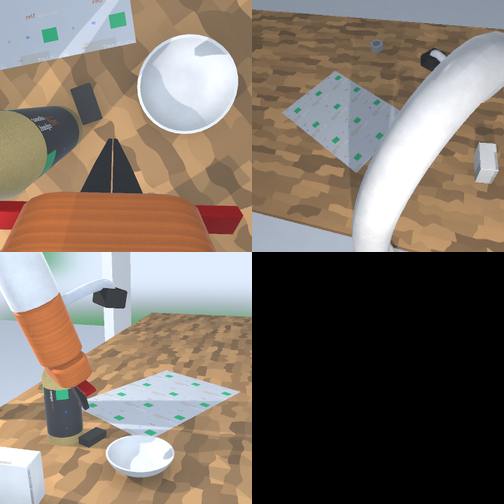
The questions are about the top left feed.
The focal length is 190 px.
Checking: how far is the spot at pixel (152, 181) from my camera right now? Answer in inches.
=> ~9.3 inches
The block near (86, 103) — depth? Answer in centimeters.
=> ~21.3 centimeters
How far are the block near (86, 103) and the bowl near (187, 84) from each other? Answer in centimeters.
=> ~11.5 centimeters
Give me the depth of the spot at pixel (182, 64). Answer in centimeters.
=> ~21.2 centimeters
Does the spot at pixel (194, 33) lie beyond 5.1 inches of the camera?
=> yes
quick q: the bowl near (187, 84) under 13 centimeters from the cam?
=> no
